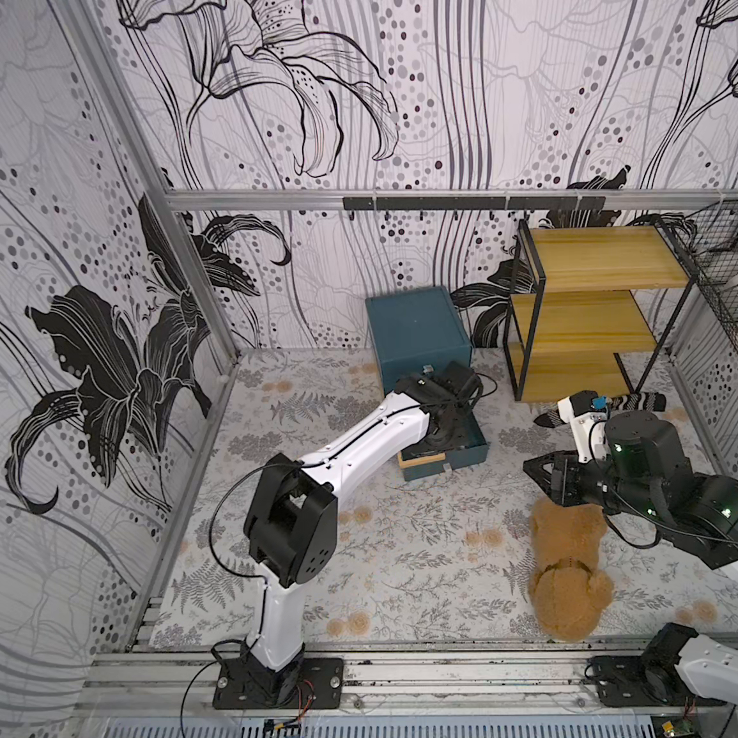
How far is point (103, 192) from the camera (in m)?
0.79
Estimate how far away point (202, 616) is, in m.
0.83
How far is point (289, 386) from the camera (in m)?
1.16
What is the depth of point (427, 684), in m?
0.77
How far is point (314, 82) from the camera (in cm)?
79.3
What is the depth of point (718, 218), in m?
0.99
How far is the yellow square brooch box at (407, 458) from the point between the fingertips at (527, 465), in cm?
28.3
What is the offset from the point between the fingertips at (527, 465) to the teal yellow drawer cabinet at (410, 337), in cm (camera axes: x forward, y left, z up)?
27.3, 18.3, 22.1
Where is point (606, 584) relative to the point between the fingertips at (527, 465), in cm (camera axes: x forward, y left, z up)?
6.0, -13.9, -20.0
